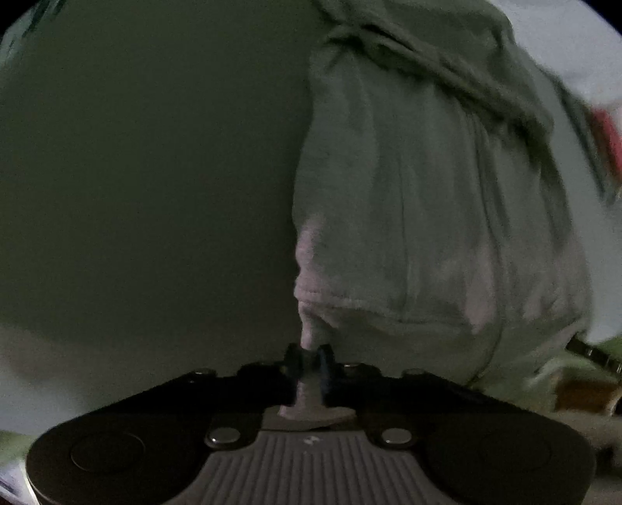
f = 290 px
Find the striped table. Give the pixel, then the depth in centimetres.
I don't see the striped table anywhere in the frame.
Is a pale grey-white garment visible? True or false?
True.
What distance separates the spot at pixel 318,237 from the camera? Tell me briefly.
It's 15.7 cm away.
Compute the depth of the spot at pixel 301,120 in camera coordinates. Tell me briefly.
The spot at pixel 301,120 sits about 17.2 cm away.
